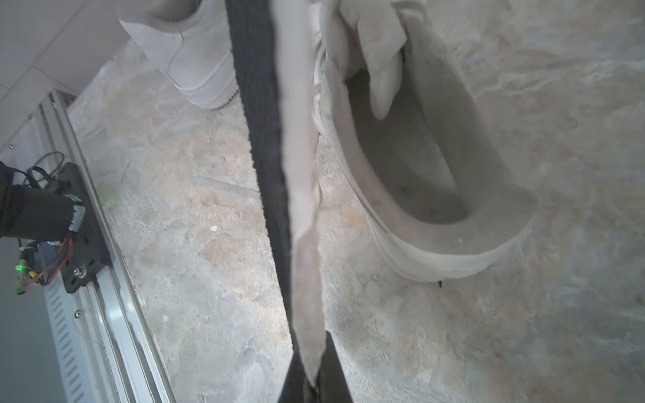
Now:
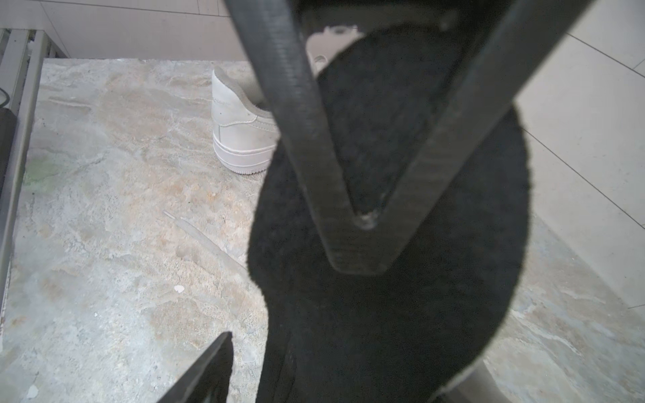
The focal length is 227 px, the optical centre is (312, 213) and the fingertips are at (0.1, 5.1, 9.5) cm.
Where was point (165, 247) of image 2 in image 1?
[192, 203]
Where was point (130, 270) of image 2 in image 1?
[180, 230]
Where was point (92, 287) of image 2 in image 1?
[165, 251]
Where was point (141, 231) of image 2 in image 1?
[174, 200]
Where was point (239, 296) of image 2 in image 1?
[257, 214]
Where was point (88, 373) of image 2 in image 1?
[186, 300]
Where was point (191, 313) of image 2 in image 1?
[228, 242]
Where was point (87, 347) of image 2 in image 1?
[178, 286]
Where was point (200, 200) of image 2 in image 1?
[200, 152]
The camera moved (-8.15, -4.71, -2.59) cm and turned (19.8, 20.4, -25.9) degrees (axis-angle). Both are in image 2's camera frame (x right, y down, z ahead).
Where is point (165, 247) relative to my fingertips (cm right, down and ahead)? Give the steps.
In image 1: (192, 203)
Lens distortion: small
With the camera's turn undone = (192, 203) rotated by (-19.8, -20.4, 25.9) degrees = (64, 199)
Disparity in x = 64 - 165 = -101 px
Pixels from centre = 64 - 312 = -248 px
Depth = (focal length × move right - pixels from centre × move ahead) / disparity = (227 × (-8.15) - (-248) × (-2.59)) / (-101) = (-1850.05 - 642.32) / (-101) = -2492.37 / (-101) = 24.7 cm
Right of the camera ≈ -16.0 cm
Down from the camera ≈ 3.4 cm
From the fingertips = (right, down, depth) - fingertips = (-16.0, 3.4, 24.7) - (0.1, 5.1, 9.5) = (-16.1, -1.7, 15.2) cm
Is that point where the fingertips would close? no
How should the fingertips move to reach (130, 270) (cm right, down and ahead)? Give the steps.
In image 1: (180, 230)
Lens distortion: small
With the camera's turn undone = (180, 230) rotated by (-19.8, -20.4, 25.9) degrees = (15, 222)
Disparity in x = 15 - 130 = -115 px
Pixels from centre = 15 - 312 = -297 px
Depth = (focal length × move right - pixels from centre × move ahead) / disparity = (227 × (-8.15) - (-297) × (-2.59)) / (-115) = (-1850.05 - 769.23) / (-115) = -2619.28 / (-115) = 22.8 cm
Right of the camera ≈ -18.3 cm
Down from the camera ≈ 5.3 cm
From the fingertips = (right, down, depth) - fingertips = (-18.3, 5.3, 22.8) - (0.1, 5.1, 9.5) = (-18.4, 0.2, 13.3) cm
Is that point where the fingertips would close? no
